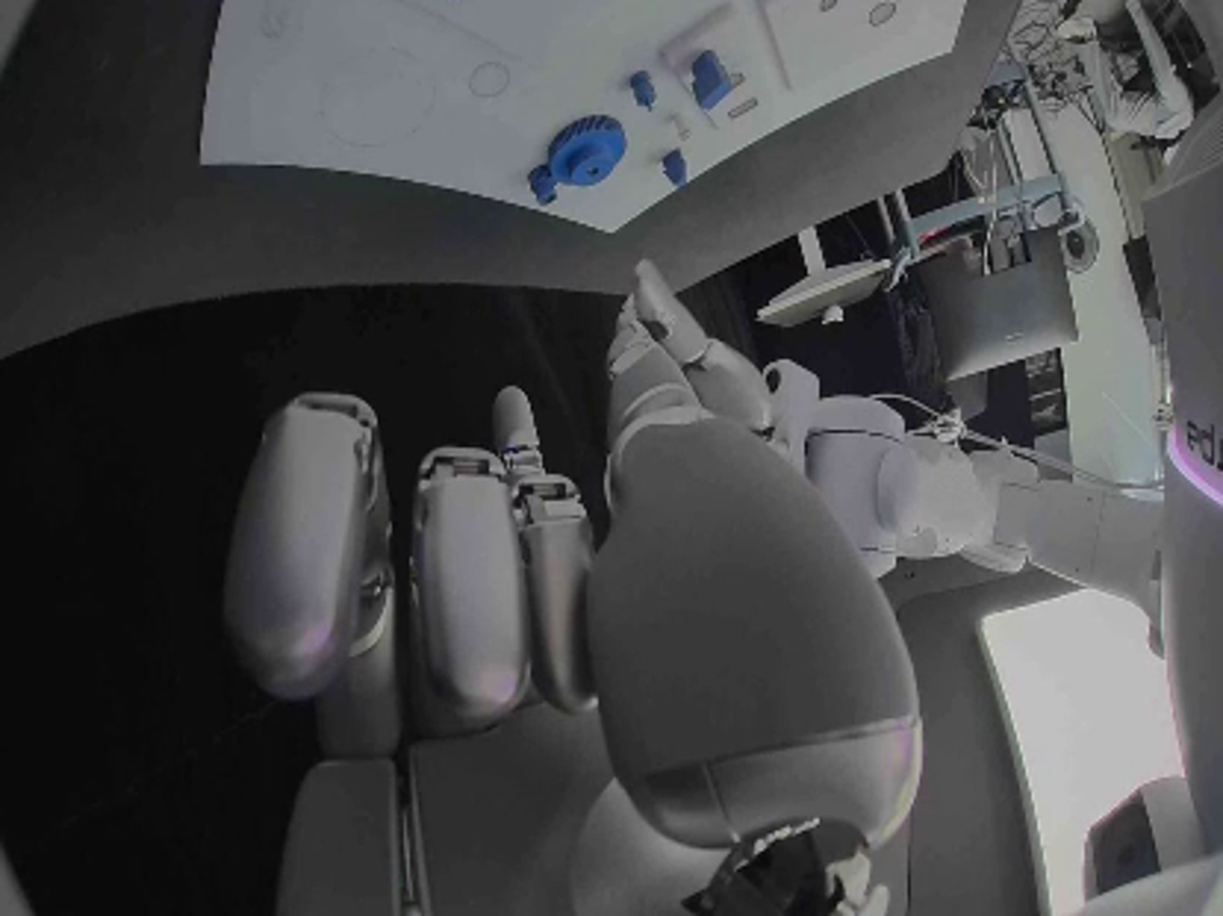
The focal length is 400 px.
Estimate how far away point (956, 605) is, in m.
1.776
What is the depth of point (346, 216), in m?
0.226
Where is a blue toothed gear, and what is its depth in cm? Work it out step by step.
Position in the image: (593, 145)
Endpoints: (587, 119), (587, 184)
Size in the image = 184 - 119 = 65 px
Actual size ~ 4.2 cm
Depth = focal length * actual size / size in the image = 400 * 4.2 / 65 = 25.8 cm
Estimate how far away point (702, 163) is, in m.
0.339
